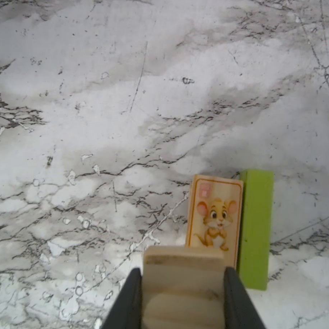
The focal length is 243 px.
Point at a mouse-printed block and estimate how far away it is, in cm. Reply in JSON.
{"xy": [214, 217], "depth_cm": 13.6}
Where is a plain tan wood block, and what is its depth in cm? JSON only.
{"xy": [183, 305], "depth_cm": 8.5}
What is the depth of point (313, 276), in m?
0.154
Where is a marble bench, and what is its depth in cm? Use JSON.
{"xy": [37, 87], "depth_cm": 18.9}
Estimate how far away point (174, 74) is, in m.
0.183
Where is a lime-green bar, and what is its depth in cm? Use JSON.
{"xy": [255, 229], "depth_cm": 13.3}
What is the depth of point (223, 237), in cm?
13.4
